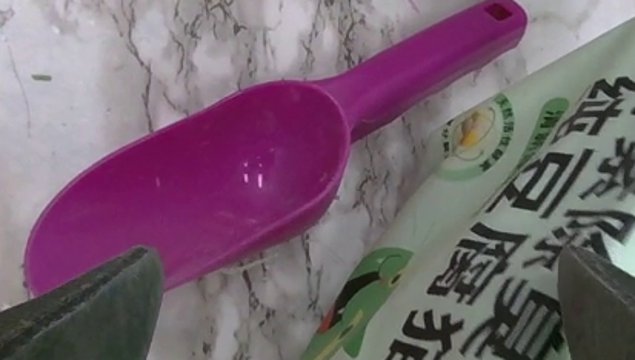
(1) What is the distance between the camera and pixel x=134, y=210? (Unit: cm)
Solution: Estimated at 25.0 cm.
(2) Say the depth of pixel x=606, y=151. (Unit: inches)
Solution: It's 6.8 in away.
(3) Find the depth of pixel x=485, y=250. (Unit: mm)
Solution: Estimated at 175 mm.
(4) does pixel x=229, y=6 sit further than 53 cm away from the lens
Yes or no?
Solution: no
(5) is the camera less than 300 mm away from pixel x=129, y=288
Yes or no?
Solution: yes
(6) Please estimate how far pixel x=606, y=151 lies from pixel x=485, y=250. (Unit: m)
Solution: Looks like 0.042 m.
